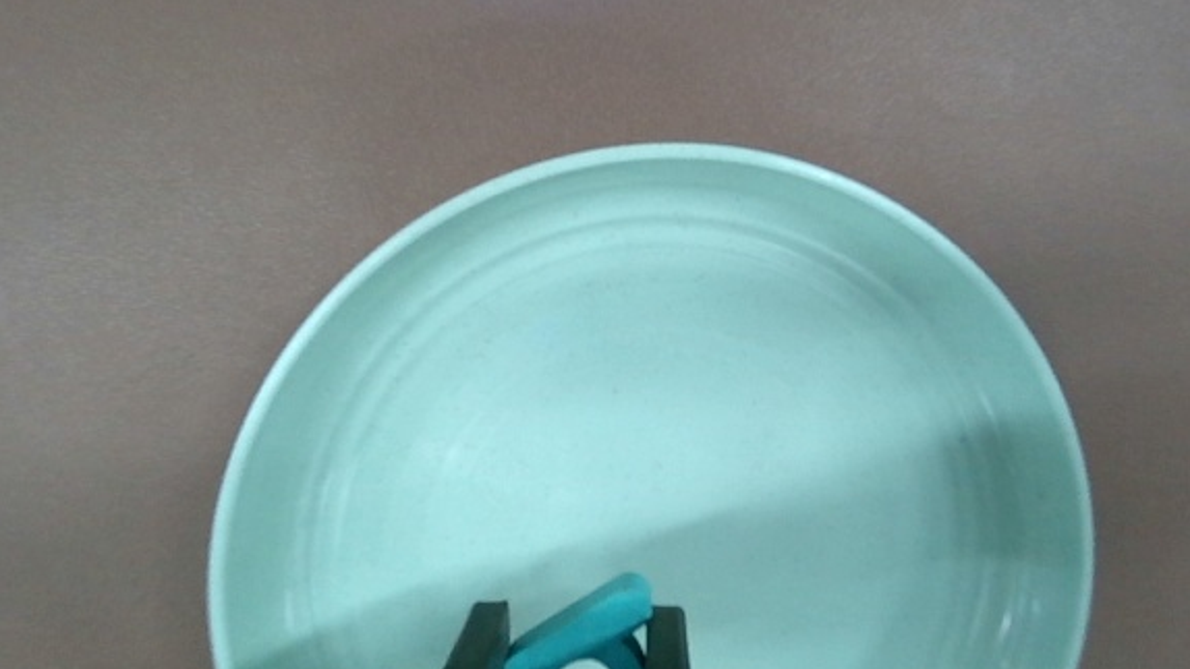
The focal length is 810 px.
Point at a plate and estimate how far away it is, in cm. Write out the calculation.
Location: (691, 365)
Endpoints: (250, 410), (1086, 503)
Size in pixels = sqrt((1086 - 250)^2 + (503 - 410)^2) = 841 px
Physical size: about 18.6 cm
Depth = focal length * physical size / size in pixels = 810 * 18.6 / 841 = 17.9 cm
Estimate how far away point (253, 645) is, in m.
0.174
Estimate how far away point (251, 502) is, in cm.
16.8
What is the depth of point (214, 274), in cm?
18.5
